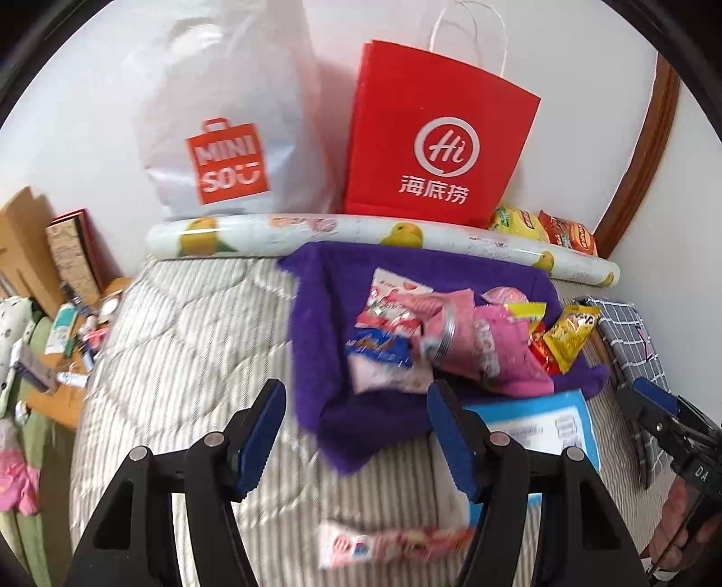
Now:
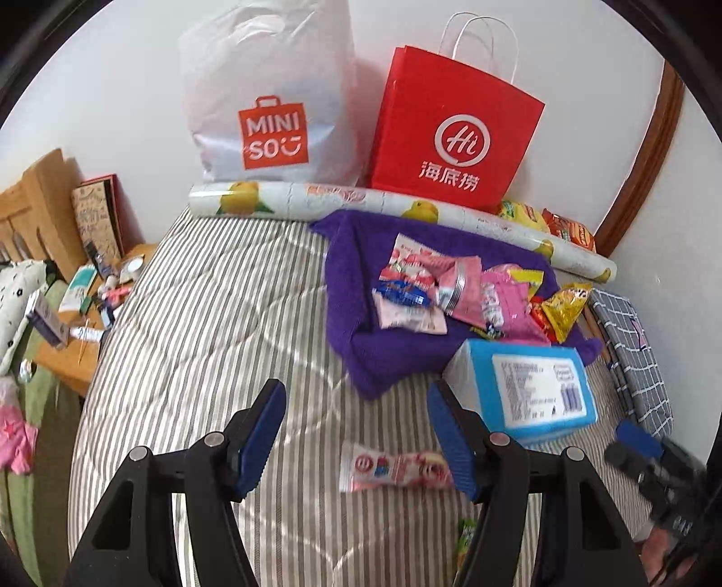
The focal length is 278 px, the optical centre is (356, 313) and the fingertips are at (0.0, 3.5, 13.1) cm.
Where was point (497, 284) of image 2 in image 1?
[492, 322]
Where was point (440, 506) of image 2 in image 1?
[426, 575]
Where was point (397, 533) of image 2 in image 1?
out of view
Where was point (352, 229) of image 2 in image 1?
[322, 267]
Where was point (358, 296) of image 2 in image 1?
[330, 354]
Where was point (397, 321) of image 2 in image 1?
[375, 383]
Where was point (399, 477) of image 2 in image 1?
[380, 556]
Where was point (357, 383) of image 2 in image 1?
[332, 458]
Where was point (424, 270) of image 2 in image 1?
[407, 312]
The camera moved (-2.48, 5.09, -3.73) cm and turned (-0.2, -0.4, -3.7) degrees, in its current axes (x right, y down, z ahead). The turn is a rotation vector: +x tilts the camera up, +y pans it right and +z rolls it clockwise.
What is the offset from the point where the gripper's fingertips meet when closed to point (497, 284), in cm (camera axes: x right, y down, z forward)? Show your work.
Same point in image 1: (492, 322)
Lens distortion: too large to triangulate
Depth by eye ≈ 28.3 cm
Right of the camera ≈ 15.8 cm
Down from the camera ≈ -3.3 cm
Offset = (right, down, depth) - fingertips = (15.8, -3.3, 28.3) - (0.0, 3.5, 13.1) = (15.8, -6.8, 15.2) cm
Between the fingers? no
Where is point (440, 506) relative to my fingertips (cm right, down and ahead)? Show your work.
Same point in image 1: (426, 575)
Lens distortion: too large to triangulate
Depth by eye ≈ 17.7 cm
Right of the camera ≈ 6.8 cm
Down from the camera ≈ 15.5 cm
Offset = (right, down, depth) - fingertips = (6.8, 15.5, 17.7) - (0.0, 3.5, 13.1) = (6.8, 12.0, 4.6) cm
Between the fingers? no
